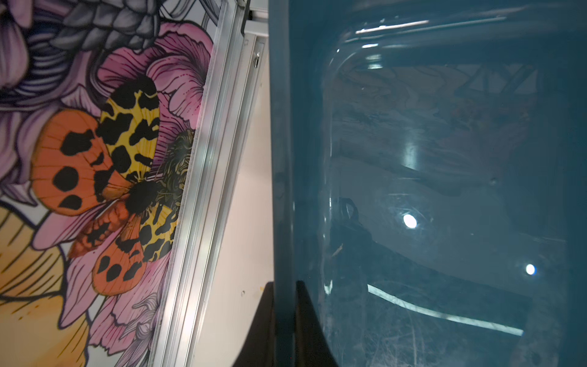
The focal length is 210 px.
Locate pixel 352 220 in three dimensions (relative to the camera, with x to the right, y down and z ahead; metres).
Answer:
(0.042, 0.026, 0.133)

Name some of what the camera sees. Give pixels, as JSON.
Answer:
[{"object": "blue bin", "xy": [283, 159]}]

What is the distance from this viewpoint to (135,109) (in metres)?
0.142

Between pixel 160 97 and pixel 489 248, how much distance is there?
0.784 ft

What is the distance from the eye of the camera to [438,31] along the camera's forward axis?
0.365ft

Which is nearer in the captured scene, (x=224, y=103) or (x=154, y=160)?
(x=154, y=160)

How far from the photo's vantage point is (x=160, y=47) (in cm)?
15.0

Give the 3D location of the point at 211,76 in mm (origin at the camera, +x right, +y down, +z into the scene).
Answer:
(-77, -95, 208)

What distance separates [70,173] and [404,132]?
19.0 centimetres

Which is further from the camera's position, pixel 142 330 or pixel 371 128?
pixel 142 330

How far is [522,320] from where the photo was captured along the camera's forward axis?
0.384ft

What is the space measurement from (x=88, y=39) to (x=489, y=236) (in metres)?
0.241

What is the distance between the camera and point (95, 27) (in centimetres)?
10.9

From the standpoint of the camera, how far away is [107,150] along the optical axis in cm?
12.9

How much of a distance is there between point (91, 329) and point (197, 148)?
15.2 centimetres

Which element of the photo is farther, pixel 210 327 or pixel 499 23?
pixel 210 327

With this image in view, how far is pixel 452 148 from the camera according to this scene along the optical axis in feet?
0.388

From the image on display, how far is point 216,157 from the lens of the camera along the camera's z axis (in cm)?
19.2
